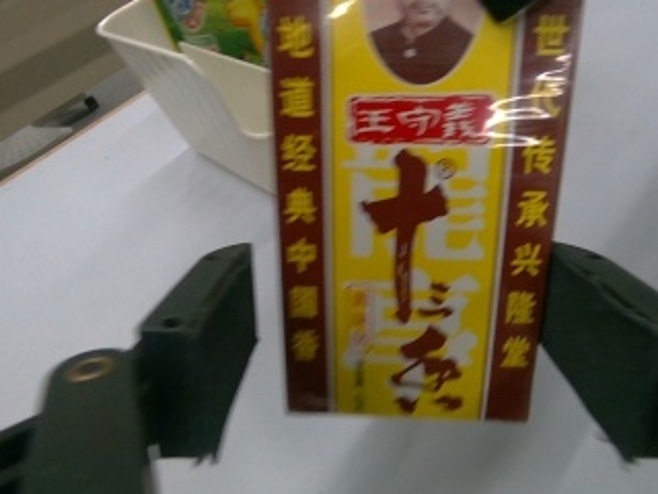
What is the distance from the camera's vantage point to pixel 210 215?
26.7 centimetres

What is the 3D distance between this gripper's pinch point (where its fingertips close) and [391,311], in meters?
0.03

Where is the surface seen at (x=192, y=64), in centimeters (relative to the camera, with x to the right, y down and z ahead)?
(-5.8, -7.8, 19.4)

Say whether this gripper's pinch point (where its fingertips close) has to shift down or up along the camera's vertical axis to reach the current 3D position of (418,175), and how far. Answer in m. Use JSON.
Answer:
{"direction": "up", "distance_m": 0.021}

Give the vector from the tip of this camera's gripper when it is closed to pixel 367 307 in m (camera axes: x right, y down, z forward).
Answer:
(-0.008, 0.004, -0.027)

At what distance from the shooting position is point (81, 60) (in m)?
1.25

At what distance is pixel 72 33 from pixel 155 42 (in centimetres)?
117.5

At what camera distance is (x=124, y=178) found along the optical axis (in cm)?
32.2

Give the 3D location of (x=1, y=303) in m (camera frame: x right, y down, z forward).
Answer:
(-0.190, 0.033, 0.267)

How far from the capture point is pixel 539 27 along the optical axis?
7.4 centimetres

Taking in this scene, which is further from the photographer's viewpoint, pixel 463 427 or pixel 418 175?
pixel 463 427

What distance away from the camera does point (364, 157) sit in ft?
0.27

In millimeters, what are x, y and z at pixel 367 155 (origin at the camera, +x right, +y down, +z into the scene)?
(7, -17, 82)

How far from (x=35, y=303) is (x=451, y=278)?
258mm

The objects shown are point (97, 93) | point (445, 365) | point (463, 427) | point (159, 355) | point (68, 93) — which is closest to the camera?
point (159, 355)

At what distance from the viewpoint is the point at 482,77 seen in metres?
0.08

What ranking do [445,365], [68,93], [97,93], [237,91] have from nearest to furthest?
[445,365], [237,91], [68,93], [97,93]

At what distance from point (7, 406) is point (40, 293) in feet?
0.23

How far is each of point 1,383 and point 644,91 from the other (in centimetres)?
36.6

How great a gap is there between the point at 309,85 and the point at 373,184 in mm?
22

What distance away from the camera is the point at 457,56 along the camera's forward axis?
7.8 cm

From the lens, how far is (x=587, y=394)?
0.240ft

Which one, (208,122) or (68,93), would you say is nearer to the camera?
(208,122)

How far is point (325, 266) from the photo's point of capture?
8.5cm

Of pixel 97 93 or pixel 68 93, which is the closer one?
pixel 68 93

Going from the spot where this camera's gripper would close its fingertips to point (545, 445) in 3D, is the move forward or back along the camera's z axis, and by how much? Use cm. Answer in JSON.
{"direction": "forward", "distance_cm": 2.7}

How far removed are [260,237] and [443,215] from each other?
0.17 meters
